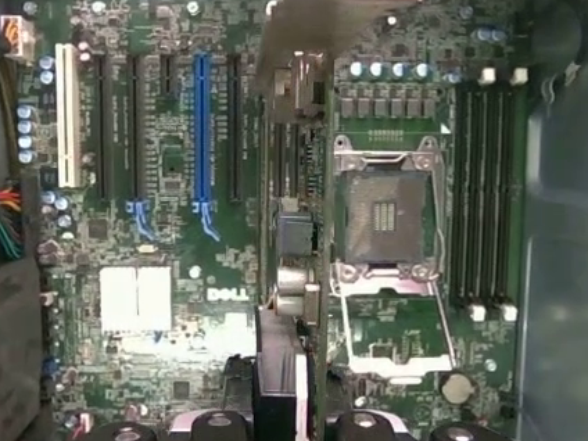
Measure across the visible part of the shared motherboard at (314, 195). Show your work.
True span ≈ 30.3 cm
Edges: (42, 201), (520, 191)
Apparent span = √((520 − 42)² + (201 − 191)²) = 478 px
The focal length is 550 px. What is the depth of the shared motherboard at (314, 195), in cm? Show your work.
Depth = focal length × true span / apparent span = 550 × 30.3 / 478 = 34.9 cm
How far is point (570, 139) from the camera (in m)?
0.306
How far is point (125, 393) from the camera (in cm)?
35.6
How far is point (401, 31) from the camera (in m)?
0.341
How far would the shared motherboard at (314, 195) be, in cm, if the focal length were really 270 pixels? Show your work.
Depth = focal length × true span / apparent span = 270 × 30.3 / 478 = 17.1 cm
